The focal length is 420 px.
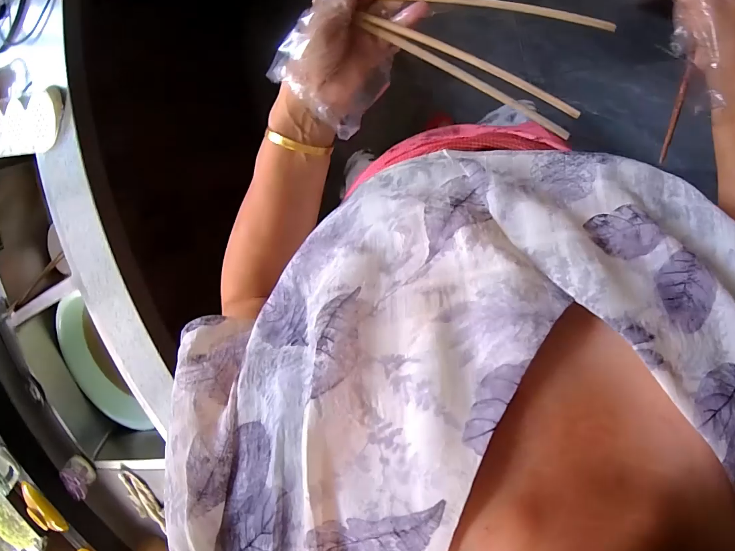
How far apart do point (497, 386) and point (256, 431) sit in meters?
0.114

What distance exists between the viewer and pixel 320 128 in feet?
1.038

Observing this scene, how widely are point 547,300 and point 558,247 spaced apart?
3.3 centimetres

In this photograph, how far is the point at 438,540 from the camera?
110mm

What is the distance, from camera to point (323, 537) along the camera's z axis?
0.425 feet

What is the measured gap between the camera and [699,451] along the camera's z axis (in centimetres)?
11.1

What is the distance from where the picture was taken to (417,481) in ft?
0.412

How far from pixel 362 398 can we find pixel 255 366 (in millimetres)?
80

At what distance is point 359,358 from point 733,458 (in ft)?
0.514

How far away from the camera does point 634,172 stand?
0.194 meters

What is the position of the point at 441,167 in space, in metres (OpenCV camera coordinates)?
(0.039, -0.059, 0.219)

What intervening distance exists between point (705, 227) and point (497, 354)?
0.155 meters

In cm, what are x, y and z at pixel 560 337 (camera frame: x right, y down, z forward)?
(7.4, 2.5, 14.8)

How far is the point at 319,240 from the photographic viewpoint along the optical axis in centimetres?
22.6

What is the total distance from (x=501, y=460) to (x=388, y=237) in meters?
0.120

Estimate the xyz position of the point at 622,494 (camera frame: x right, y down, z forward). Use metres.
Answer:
(0.081, 0.077, 0.107)

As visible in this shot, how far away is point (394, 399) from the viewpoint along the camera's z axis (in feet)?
0.490

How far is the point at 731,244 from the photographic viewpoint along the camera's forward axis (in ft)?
0.535
